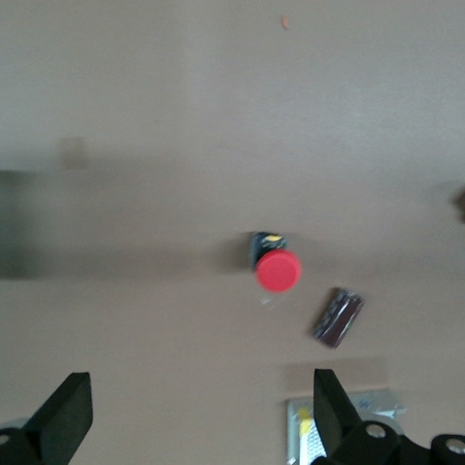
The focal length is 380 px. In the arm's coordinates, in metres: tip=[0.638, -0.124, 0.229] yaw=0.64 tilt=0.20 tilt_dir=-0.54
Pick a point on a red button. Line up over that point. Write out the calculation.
Red button: at (278, 271)
Spot straight below the gripper: (200, 236)
Gap right in the image ≈ 0.065 m
Gap up in the image ≈ -0.013 m
Image right, in the arm's axes = (cos(yaw), sin(yaw)) = (cos(0.64), sin(0.64)) = (0.802, 0.597)
Image up, in the arm's axes = (-sin(yaw), cos(yaw)) = (-0.597, 0.802)
Move = gap right × image right + gap up × image up = 0.065 × (0.802, 0.597) + (-0.013) × (-0.597, 0.802) = (0.060, 0.028) m
New position = tip + move = (0.638, -0.124) + (0.060, 0.028) = (0.698, -0.096) m
Length of the move = √(0.060² + 0.028²) = 0.066 m
Lined up to begin with (within 0.02 m)? 0.066 ≥ 0.02, so no
